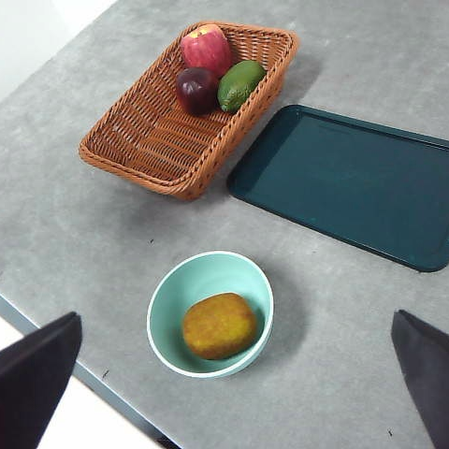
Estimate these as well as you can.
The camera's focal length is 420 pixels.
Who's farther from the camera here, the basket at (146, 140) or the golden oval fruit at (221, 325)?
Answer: basket
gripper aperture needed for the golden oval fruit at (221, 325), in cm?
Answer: 6.9
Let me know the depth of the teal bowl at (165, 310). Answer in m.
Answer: 0.413
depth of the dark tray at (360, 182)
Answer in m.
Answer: 0.478
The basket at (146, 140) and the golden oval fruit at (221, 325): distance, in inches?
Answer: 12.7
